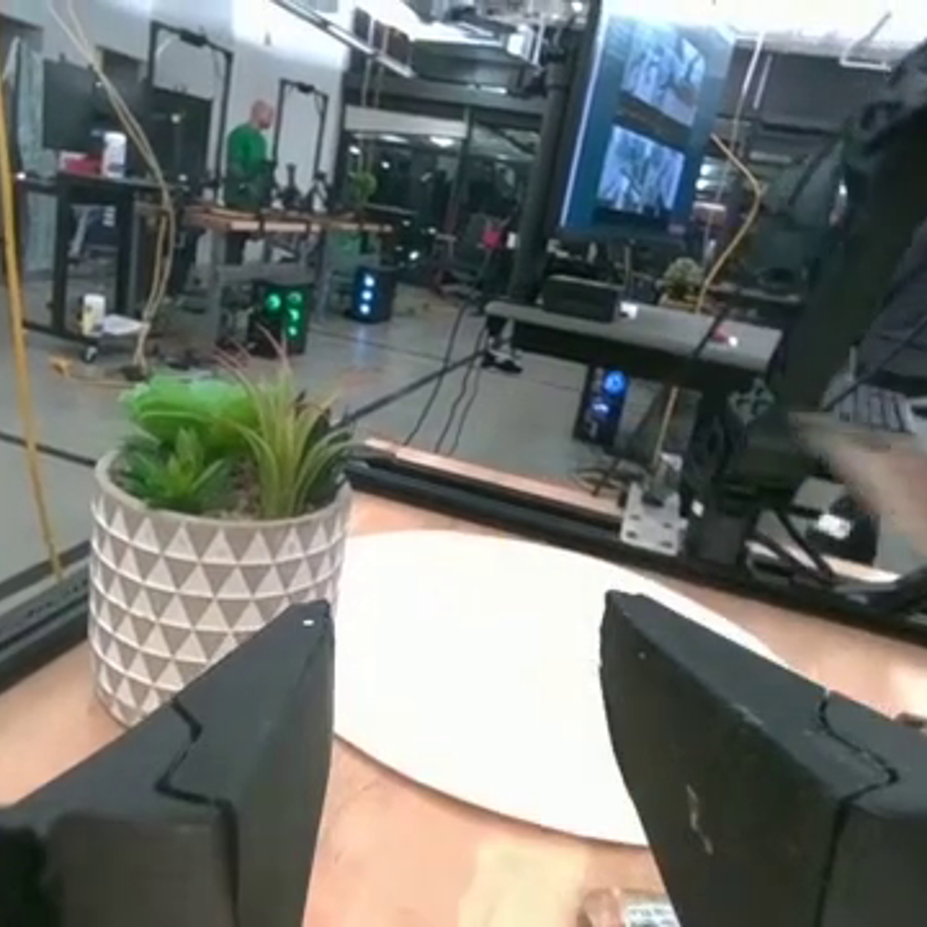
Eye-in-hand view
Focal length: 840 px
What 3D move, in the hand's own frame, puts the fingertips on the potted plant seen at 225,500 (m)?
left: 0.088; down: 0.097; forward: 0.284
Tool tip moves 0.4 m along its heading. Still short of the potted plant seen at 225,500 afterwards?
no
